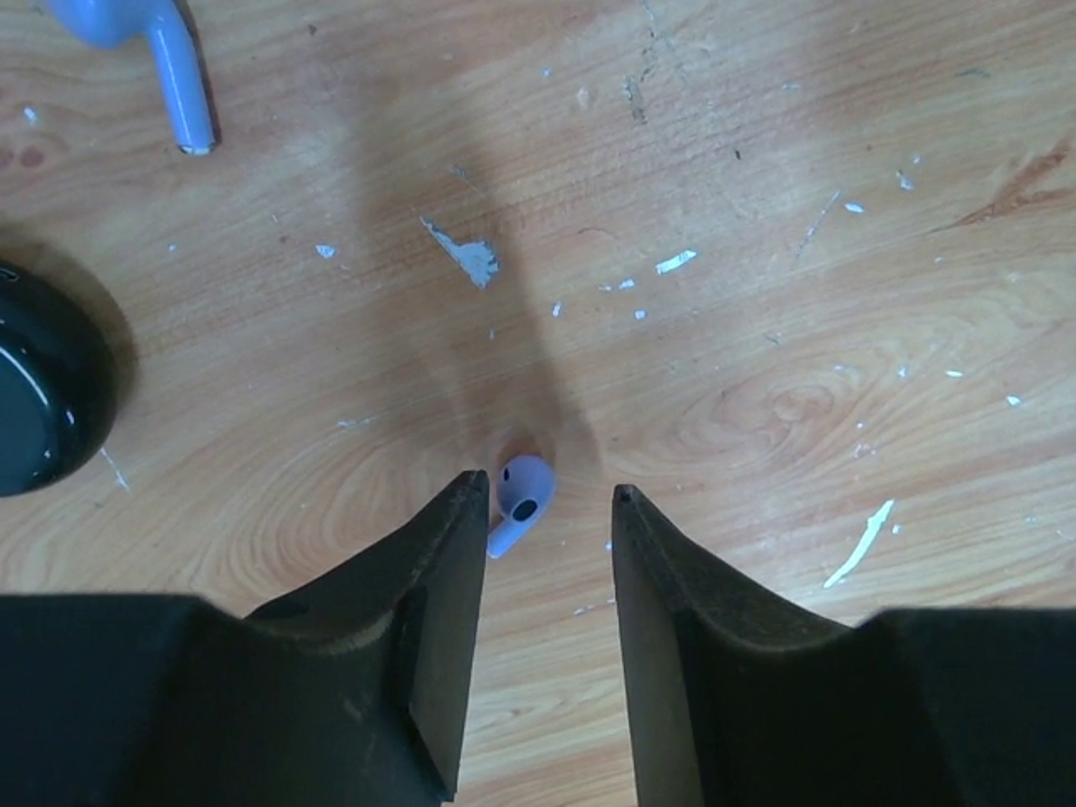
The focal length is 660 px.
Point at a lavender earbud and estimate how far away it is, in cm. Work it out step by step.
Pixel: (525, 483)
Edge pixels: (518, 539), (530, 455)
Size in the image = √((530 - 518)² + (539 - 455)²) = 85 px
Actual size ≈ 2.1 cm
Distance from the camera = focal length · actual size / size in the image = 660 · 2.1 / 85 = 16.3 cm
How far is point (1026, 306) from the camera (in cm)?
15.1
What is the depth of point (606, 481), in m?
0.165
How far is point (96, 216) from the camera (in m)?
0.120
